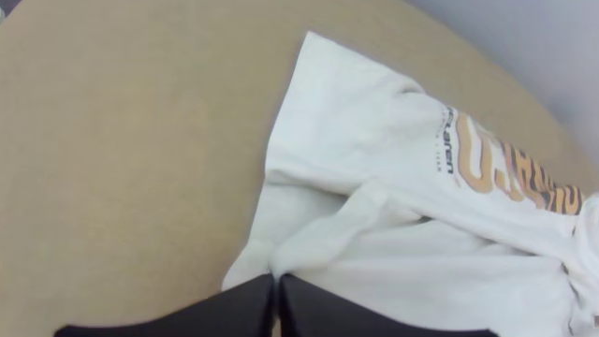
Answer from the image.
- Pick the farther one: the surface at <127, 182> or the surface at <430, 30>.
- the surface at <430, 30>
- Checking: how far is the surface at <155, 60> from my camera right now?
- 23.7 cm
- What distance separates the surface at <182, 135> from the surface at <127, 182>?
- 5.3 cm
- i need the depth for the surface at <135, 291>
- 17.3 cm
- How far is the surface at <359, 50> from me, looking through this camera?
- 32.5 cm
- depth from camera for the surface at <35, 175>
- 17.2 cm
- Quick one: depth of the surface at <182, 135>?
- 22.3 cm
